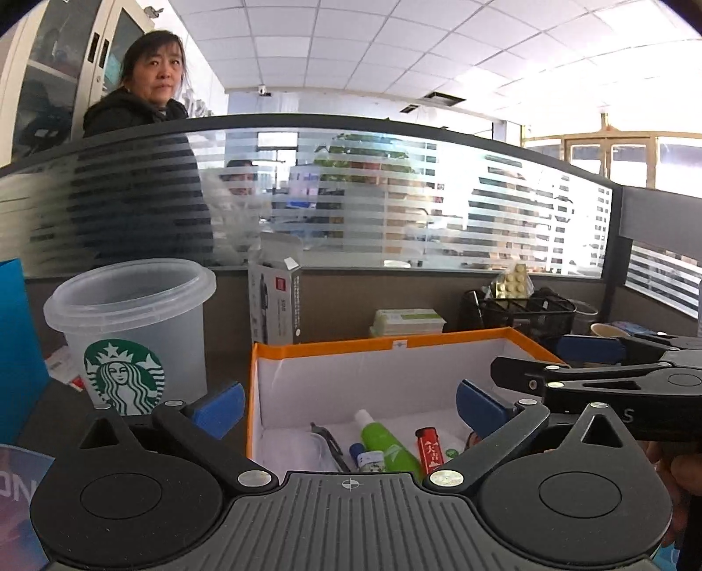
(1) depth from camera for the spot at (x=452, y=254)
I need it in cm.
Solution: Around 49 centimeters.
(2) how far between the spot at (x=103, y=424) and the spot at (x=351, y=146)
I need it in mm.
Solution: Around 432 millimeters.
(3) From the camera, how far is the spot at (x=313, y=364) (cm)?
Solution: Around 30 centimeters.
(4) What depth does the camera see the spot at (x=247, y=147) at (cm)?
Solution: Around 39 centimeters.
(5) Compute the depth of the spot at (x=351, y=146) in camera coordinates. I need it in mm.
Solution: Around 415 millimeters.
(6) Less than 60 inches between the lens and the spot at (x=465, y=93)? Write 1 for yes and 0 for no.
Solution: 0
